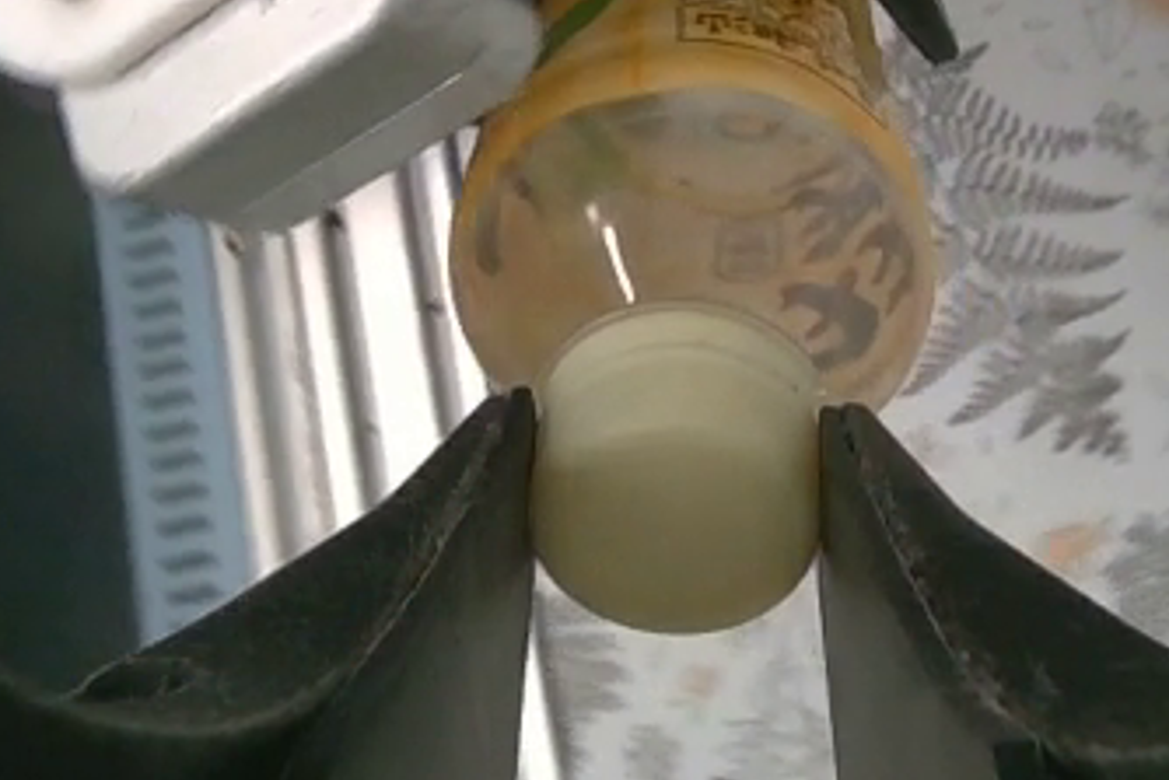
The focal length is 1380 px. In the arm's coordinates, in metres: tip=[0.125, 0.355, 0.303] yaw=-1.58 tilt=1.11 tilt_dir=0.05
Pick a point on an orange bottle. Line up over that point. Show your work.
Orange bottle: at (694, 166)
Going straight down, the gripper lands at: (676, 426)
Gap right in the picture ≈ 0.002 m
Gap up in the picture ≈ 0.031 m
Picture right, in the arm's axes = (cos(yaw), sin(yaw)) = (cos(-1.58), sin(-1.58)) = (-0.009, -1.000)
Picture up, in the arm's axes = (-sin(yaw), cos(yaw)) = (1.000, -0.009)
Move = gap right * picture right + gap up * picture up = 0.002 * (-0.009, -1.000) + 0.031 * (1.000, -0.009) = (0.031, -0.002) m
Target = tip + move = (0.125, 0.355) + (0.031, -0.002) = (0.156, 0.353) m
Length of the move = sqrt(0.031^2 + (-0.002)^2) = 0.031 m
Lined up before moving (within 0.02 m)? 0.031 >= 0.02, so no
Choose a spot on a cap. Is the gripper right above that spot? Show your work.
Cap: at (677, 536)
Going straight down, the gripper lands at: (676, 426)
Gap right in the picture ≈ 0.002 m
Gap up in the picture ≈ -0.012 m
Picture right, in the arm's axes = (cos(yaw), sin(yaw)) = (cos(-1.58), sin(-1.58)) = (-0.009, -1.000)
Picture up, in the arm's axes = (-sin(yaw), cos(yaw)) = (1.000, -0.009)
Move = gap right * picture right + gap up * picture up = 0.002 * (-0.009, -1.000) + (-0.012) * (1.000, -0.009) = (-0.012, -0.002) m
Target = tip + move = (0.125, 0.355) + (-0.012, -0.002) = (0.113, 0.353) m
Length of the move = sqrt((-0.012)^2 + (-0.002)^2) = 0.012 m
Lined up (within 0.02 m)? 0.012 < 0.02, so yes
